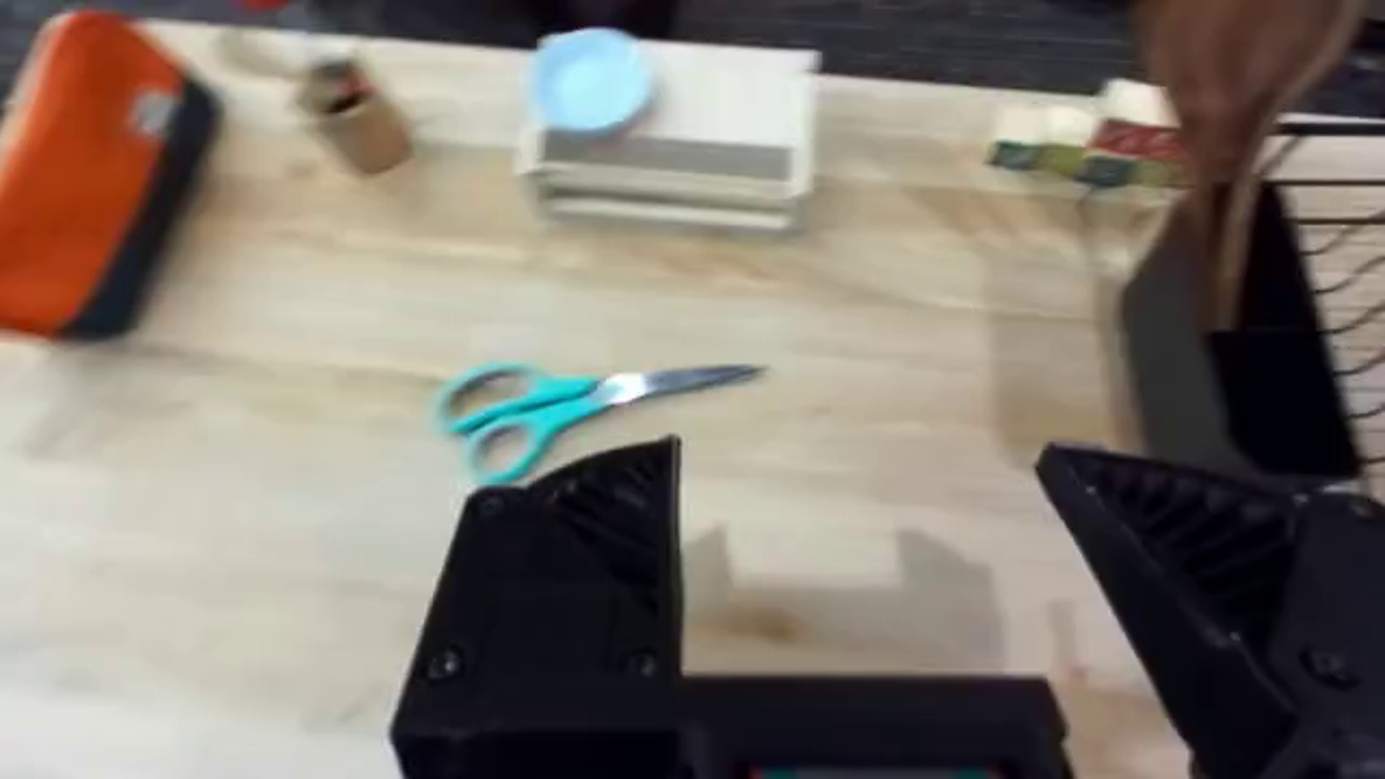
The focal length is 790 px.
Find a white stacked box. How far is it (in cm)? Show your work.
Pixel: (674, 139)
Edge pixels: (662, 221), (673, 43)
Size in the image = sqrt((673 - 662)**2 + (221 - 43)**2) = 178 px
True size ~ 11.7 cm
Depth = focal length * true size / size in the image = 790 * 11.7 / 178 = 51.9 cm
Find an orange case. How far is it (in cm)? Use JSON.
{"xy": [98, 206], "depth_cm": 51.4}
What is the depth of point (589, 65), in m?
0.510
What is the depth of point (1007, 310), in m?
0.518
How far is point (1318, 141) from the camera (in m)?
0.544
